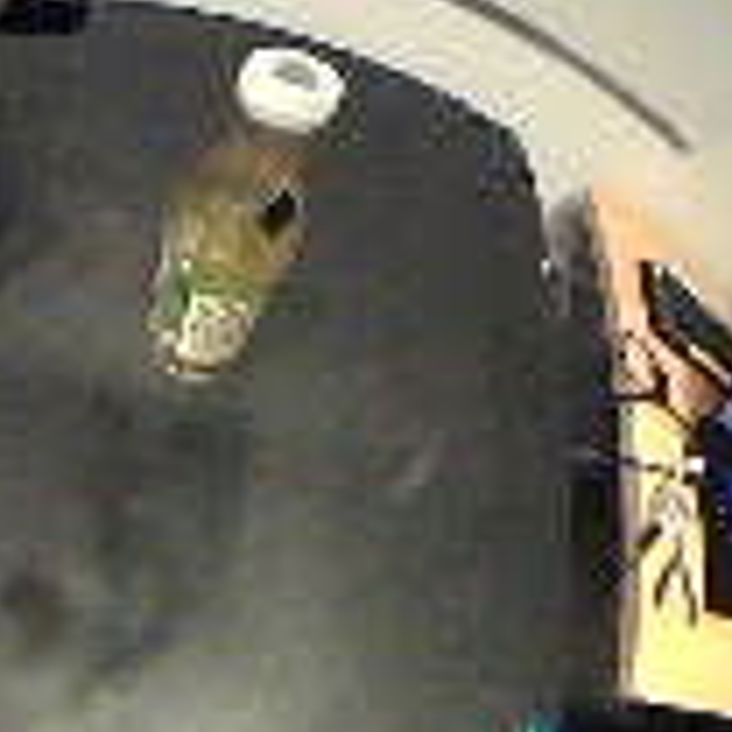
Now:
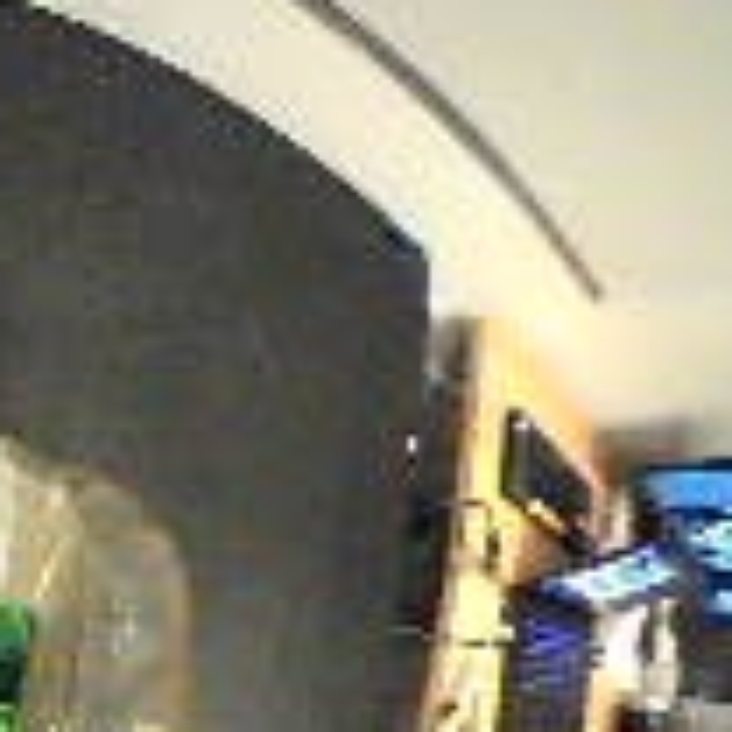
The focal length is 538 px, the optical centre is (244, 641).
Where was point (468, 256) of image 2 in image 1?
[560, 139]
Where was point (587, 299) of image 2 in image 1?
[677, 154]
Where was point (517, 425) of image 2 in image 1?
[652, 272]
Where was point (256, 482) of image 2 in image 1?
[402, 284]
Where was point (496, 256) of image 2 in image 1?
[581, 129]
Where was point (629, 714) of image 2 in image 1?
out of view
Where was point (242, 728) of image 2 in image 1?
[425, 502]
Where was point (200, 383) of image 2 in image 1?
[333, 212]
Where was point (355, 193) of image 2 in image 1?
[437, 93]
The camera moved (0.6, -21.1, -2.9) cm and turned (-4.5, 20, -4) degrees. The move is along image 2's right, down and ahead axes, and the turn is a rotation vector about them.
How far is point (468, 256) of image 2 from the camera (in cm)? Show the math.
Same point in image 1: (560, 139)
Lens distortion: too large to triangulate
Depth by eye ~ 58.8 cm
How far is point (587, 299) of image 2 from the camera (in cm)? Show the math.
Same point in image 1: (677, 154)
Lens distortion: too large to triangulate
Depth by eye ~ 59.2 cm
